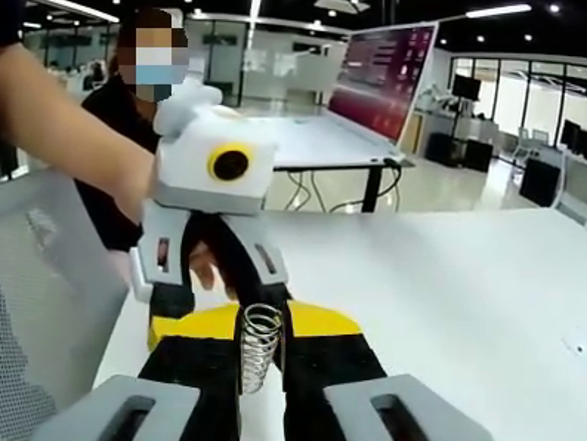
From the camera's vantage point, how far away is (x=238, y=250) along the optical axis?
208 millimetres

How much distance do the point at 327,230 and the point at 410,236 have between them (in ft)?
0.560

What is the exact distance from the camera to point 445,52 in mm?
5128

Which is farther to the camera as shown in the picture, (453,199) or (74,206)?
(453,199)

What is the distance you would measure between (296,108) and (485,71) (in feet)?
13.096

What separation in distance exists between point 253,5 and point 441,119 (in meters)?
3.728

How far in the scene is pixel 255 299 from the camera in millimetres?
189

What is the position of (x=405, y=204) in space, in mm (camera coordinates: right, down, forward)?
(1136, -125, 3024)

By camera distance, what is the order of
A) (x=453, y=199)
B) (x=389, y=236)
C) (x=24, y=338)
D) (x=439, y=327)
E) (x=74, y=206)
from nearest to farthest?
(x=24, y=338)
(x=74, y=206)
(x=439, y=327)
(x=389, y=236)
(x=453, y=199)

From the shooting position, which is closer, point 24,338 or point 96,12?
point 24,338

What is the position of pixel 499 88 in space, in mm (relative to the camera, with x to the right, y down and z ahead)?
(4166, -2328, 4797)

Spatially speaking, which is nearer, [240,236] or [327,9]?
[240,236]

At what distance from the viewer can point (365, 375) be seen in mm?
73

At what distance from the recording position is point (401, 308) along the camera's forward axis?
39.5 centimetres

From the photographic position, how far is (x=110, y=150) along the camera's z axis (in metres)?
0.241

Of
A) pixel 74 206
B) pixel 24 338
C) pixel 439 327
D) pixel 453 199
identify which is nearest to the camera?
pixel 24 338

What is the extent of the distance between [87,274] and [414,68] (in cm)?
56.7

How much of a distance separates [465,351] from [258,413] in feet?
0.817

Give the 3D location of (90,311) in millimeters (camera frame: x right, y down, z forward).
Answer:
(-208, 107, 273)

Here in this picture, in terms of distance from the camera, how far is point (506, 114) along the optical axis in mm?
4762

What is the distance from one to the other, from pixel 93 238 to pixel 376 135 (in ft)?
1.614

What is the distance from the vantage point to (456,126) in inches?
175.40

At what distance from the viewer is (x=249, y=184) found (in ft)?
0.662
